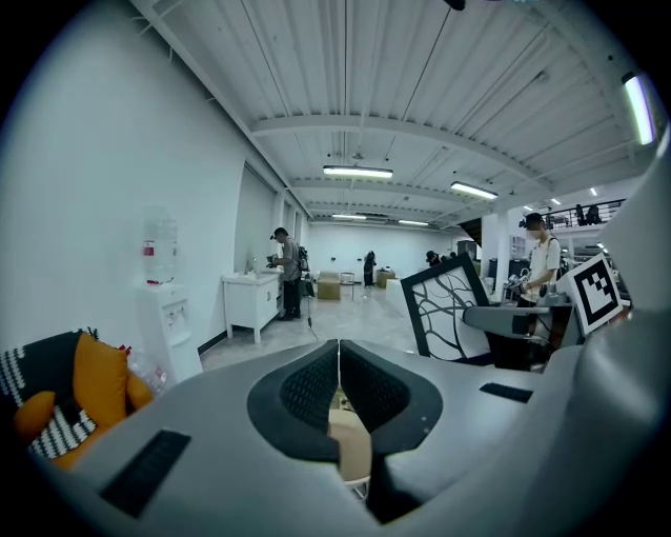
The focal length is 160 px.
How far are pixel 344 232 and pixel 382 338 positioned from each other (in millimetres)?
3529

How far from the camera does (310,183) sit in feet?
11.420

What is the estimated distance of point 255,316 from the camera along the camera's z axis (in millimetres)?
1791

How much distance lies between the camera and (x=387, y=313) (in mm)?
3248

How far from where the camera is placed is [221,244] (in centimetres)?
169.6

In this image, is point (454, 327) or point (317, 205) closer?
point (454, 327)

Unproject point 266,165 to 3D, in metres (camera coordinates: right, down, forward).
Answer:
(-1.289, -1.911, 2.523)

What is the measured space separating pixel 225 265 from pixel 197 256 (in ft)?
1.593

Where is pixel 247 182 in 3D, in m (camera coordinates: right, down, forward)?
(-1.462, -1.420, 2.255)

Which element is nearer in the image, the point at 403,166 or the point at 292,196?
the point at 403,166

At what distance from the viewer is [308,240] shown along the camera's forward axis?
4954mm

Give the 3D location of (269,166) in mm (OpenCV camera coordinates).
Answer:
(-1278, -1964, 2639)

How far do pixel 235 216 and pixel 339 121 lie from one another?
1.827m

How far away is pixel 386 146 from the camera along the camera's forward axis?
2141 mm

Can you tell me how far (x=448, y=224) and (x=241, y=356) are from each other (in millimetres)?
6053

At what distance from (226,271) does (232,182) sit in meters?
1.170

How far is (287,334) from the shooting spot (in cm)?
212.8

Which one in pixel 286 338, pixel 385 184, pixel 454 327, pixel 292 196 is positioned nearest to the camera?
pixel 454 327

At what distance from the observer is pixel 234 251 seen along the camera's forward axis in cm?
196.4

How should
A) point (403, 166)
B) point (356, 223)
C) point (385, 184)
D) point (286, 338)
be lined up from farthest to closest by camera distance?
point (356, 223) > point (385, 184) > point (403, 166) > point (286, 338)

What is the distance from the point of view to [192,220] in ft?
3.997

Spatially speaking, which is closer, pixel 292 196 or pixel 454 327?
pixel 454 327

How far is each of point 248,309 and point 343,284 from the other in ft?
10.527
